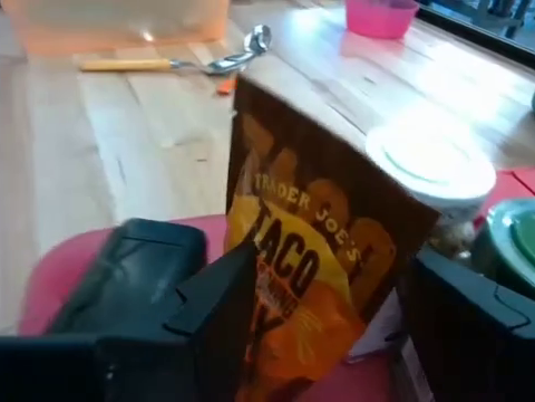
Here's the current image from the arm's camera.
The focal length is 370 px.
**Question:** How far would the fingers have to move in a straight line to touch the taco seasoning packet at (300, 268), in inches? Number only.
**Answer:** 0.6

